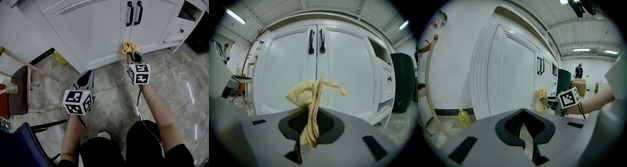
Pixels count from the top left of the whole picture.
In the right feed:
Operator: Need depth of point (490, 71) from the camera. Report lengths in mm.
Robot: Approx. 134 mm
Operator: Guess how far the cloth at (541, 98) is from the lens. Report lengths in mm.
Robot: Approx. 272 mm
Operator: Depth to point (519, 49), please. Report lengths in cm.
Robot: Approx. 20.2 cm
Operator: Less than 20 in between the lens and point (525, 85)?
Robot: Yes
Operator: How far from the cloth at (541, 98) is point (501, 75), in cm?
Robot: Approx. 24.2 cm
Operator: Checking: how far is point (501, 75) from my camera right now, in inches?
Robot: Approx. 6.4 in
